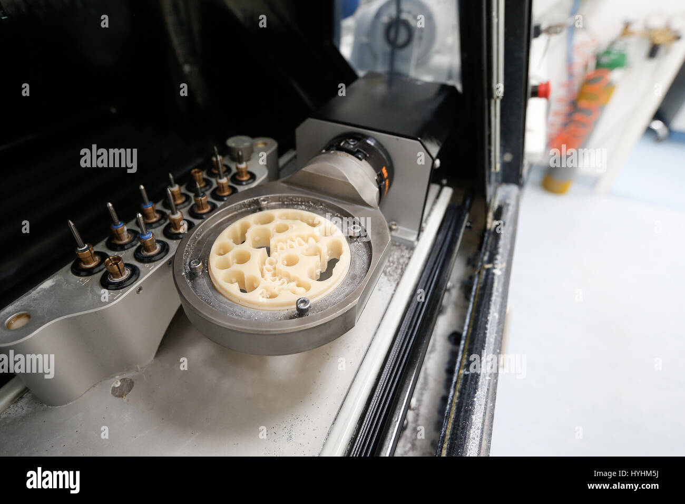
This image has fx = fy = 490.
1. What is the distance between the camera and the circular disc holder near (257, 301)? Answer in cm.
28.7
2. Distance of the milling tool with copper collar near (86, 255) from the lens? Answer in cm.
32.0
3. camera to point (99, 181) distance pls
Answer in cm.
38.9
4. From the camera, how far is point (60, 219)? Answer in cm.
36.4
